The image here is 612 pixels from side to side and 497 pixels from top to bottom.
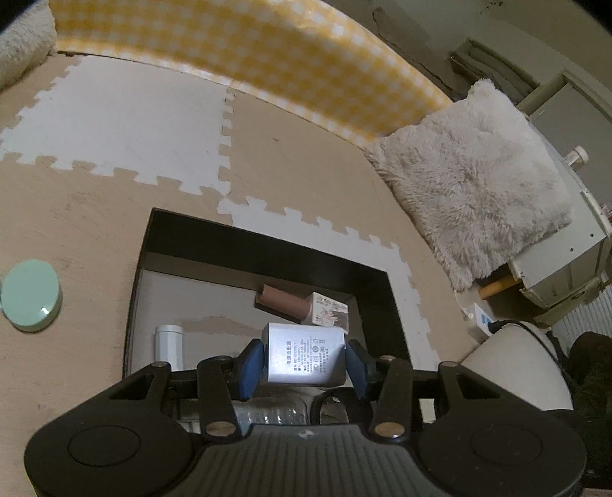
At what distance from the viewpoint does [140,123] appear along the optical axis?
0.905 feet

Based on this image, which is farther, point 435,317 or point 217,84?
point 217,84

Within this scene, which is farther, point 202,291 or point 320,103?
point 320,103

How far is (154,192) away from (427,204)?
455mm

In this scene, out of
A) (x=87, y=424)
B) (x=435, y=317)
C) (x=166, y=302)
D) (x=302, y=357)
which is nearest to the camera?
(x=87, y=424)

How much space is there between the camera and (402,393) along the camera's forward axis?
73mm

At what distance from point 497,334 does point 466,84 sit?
203.8 centimetres

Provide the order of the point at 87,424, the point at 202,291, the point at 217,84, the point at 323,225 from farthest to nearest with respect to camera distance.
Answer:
the point at 217,84 > the point at 323,225 > the point at 202,291 > the point at 87,424

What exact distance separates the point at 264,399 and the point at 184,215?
0.135 m

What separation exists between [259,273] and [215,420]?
163mm

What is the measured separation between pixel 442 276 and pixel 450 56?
2.090 m

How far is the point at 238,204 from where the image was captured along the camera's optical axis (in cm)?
29.2

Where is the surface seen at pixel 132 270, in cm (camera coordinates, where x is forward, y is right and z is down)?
(18.7, -13.2, 1.3)

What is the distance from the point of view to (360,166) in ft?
1.775

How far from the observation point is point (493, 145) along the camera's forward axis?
0.434 metres

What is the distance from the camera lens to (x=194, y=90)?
0.379 metres

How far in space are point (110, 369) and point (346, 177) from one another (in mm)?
433

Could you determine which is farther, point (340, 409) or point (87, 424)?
point (340, 409)

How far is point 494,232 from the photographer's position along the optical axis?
0.451 metres

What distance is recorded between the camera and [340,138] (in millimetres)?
572

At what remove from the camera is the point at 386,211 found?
19.26 inches

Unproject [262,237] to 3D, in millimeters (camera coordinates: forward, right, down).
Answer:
(187, -28, -8)

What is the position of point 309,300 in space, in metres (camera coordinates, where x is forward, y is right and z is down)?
(0.246, 0.003, 0.045)
